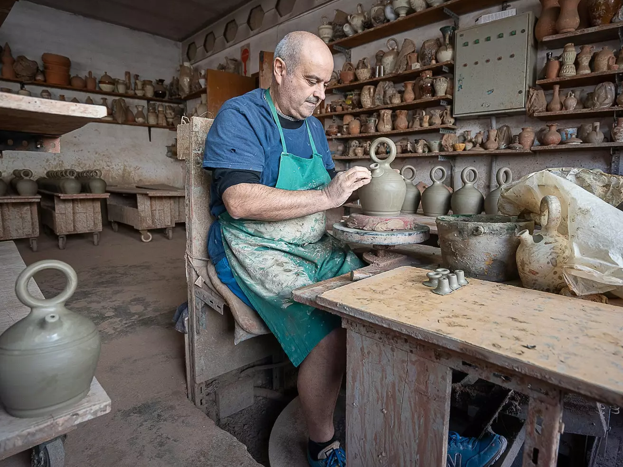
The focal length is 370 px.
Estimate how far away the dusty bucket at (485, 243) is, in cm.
135.9
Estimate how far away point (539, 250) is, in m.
1.237
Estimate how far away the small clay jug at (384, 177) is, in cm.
176.3
